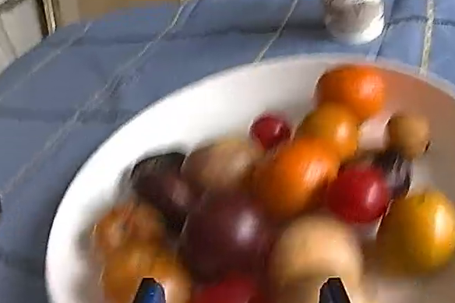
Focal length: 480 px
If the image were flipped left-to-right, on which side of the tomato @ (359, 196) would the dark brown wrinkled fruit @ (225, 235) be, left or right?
Right.
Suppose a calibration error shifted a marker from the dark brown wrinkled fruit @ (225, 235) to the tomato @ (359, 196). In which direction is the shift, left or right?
Right.
